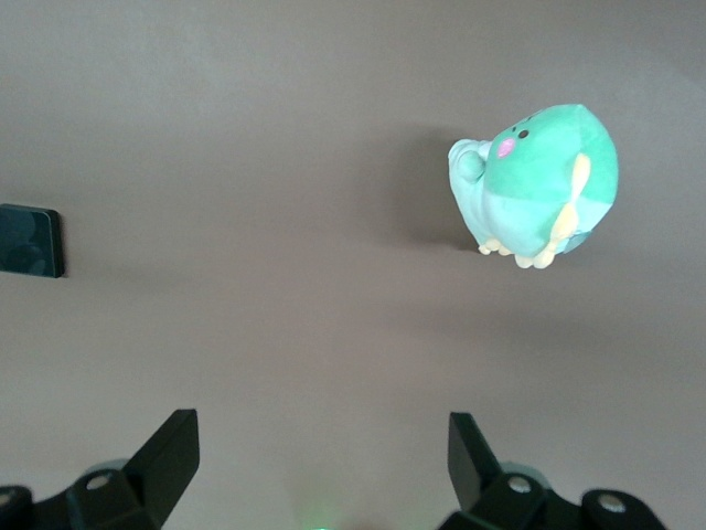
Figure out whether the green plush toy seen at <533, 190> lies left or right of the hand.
right
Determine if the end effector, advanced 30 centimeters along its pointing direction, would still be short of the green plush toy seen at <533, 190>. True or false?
false
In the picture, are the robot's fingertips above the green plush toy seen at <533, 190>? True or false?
false
